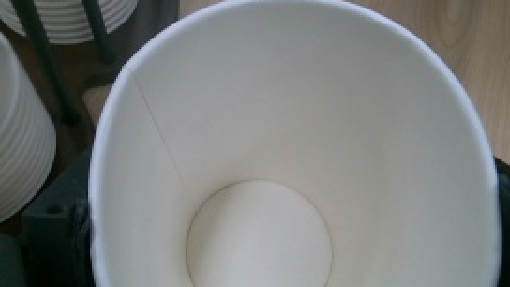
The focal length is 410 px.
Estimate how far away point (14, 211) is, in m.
0.164
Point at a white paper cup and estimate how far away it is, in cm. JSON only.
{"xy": [295, 181], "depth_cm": 12.8}
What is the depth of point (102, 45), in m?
0.192
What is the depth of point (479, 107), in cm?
24.1
